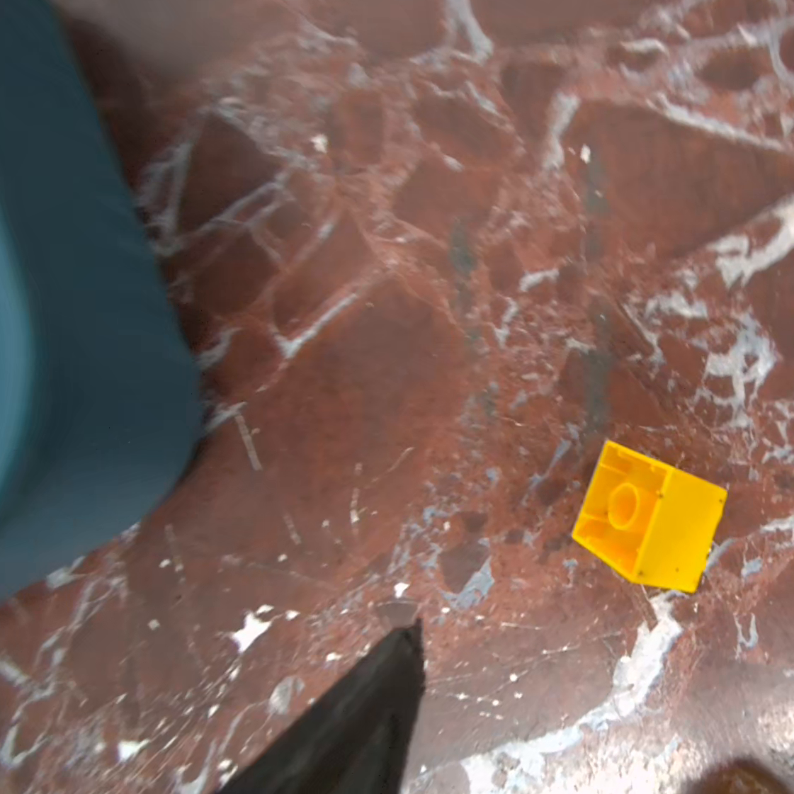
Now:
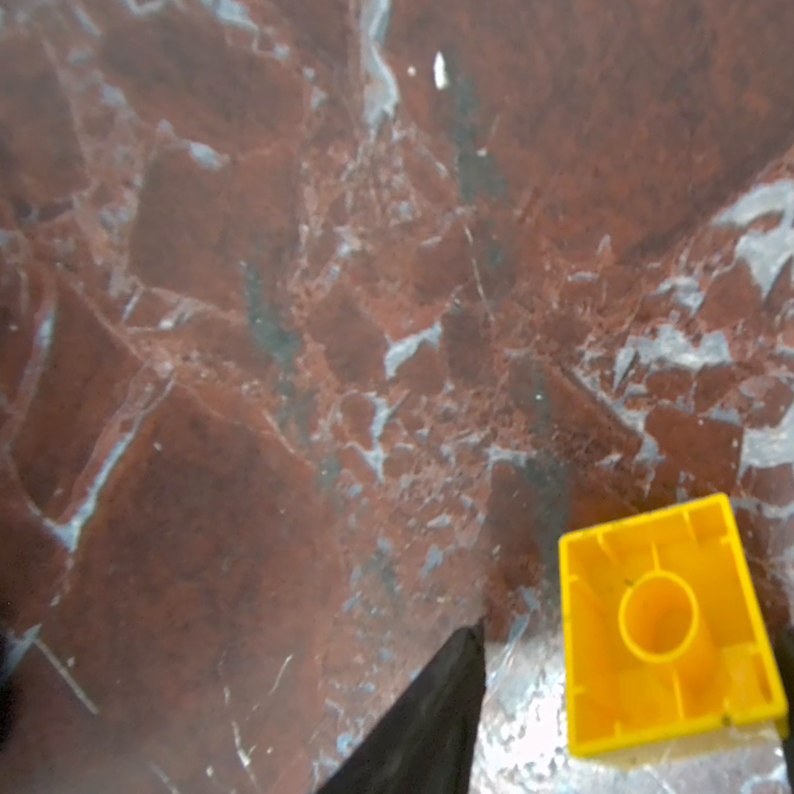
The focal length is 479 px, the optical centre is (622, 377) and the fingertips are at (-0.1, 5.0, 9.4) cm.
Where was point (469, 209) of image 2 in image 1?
[586, 217]
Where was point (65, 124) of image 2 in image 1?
[380, 133]
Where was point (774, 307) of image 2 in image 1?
[731, 294]
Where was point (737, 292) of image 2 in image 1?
[714, 283]
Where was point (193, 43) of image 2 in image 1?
[463, 114]
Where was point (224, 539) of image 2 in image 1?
[391, 366]
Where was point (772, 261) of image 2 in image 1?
[732, 272]
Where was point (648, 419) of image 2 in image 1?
[659, 339]
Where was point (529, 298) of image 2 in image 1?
[607, 266]
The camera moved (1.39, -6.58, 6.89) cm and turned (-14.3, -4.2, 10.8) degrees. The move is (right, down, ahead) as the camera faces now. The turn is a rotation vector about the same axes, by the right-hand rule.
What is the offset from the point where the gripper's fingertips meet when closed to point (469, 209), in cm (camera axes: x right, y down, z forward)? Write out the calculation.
Same point in image 1: (586, 217)
Lens distortion: small
Without the rotation = (586, 217) rotated by (14.3, 4.2, -10.8) degrees = (574, 79)
Parallax in y = 79 - 209 = -130 px
Pixels from centre = 79 - 377 = -298 px
Depth = (focal length * move down - pixels from centre * move ahead) / parallax = (479 * (-6.58) - (-298) * 6.89) / (-130) = (-3151.82 - (-2053.22)) / (-130) = -1098.6 / (-130) = 8.5 cm
Right of the camera: about -2.7 cm
Down from the camera: about -2.8 cm
Offset = (right, down, depth) - fingertips = (-2.7, -2.8, 8.5) - (-0.1, 5.0, 9.4) = (-2.6, -7.8, -0.9) cm
Between the fingers? no
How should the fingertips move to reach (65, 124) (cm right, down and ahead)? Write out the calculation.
Same point in image 1: (380, 133)
Lens distortion: small
Without the rotation = (380, 133) rotated by (14.3, 4.2, -10.8) degrees = (330, 30)
Parallax in x = 330 - 65 = 265 px
Pixels from centre = 330 - 622 = -292 px
Depth = (focal length * move right - pixels from centre * move ahead) / parallax = (479 * 1.39 - (-292) * 6.89) / 265 = (665.81 - (-2011.88)) / 265 = 2677.69 / 265 = 10.1 cm
Right of the camera: about -11.8 cm
Down from the camera: about -5.0 cm
Offset = (right, down, depth) - fingertips = (-11.8, -5.0, 10.1) - (-0.1, 5.0, 9.4) = (-11.7, -10.0, 0.7) cm
Between the fingers? no
